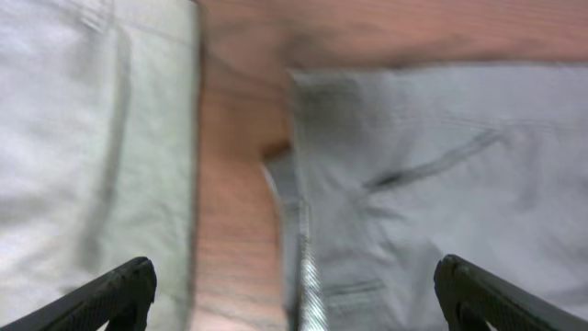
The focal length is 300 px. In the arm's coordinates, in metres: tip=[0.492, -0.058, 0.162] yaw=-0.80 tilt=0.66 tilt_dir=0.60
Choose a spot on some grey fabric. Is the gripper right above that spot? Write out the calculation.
Grey fabric: pixel (442, 148)
Going straight down, the gripper lands at: (270, 241)
Error right in the image ≈ 0.157 m
Error up in the image ≈ 0.087 m
Image right, in the arm's axes = (cos(yaw), sin(yaw)) = (cos(-0.80), sin(-0.80)) = (0.697, -0.717)
Image up, in the arm's axes = (-sin(yaw), cos(yaw)) = (0.717, 0.697)
Move = error right × image right + error up × image up = 0.157 × (0.697, -0.717) + 0.087 × (0.717, 0.697) = (0.172, -0.052) m
Goal = tip + move = (0.492, -0.058) + (0.172, -0.052) = (0.664, -0.110) m
Length of the move = √(0.172² + (-0.052)²) = 0.180 m
Lined up (within 0.02 m)? 0.180 ≥ 0.02, so no
